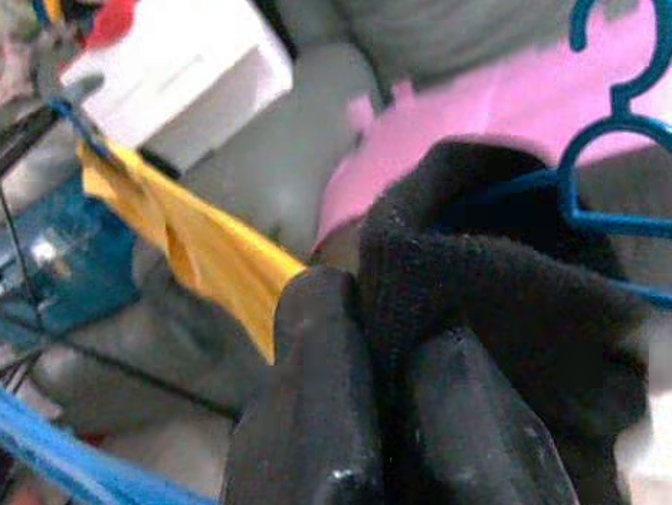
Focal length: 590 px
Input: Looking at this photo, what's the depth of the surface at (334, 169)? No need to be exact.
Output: 100 cm
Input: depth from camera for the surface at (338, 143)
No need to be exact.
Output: 104 cm
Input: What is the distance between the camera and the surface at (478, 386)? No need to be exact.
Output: 6 cm
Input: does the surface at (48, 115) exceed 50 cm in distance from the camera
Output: yes
